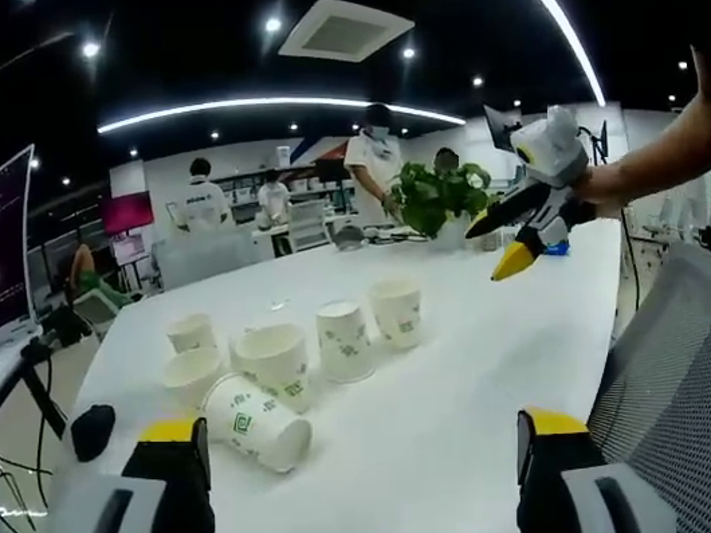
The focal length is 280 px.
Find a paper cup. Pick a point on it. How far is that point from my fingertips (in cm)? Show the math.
Where the fingertips would meet: pixel (355, 394), depth: about 12.4 cm
Paper cup: pixel (395, 298), depth: about 35.1 cm
Forward = object depth - fingertip depth = 35.1 - 12.4 = 22.7 cm
Right of the fingertips: about 4.5 cm
Down from the fingertips: about -3.4 cm
Total distance = sqrt(forward^2 + right^2 + down^2) = sqrt(22.7^2 + 4.5^2 + (-3.4)^2) = 23.4 cm
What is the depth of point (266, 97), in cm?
323.1
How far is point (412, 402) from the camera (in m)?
0.281
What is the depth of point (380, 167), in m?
1.773
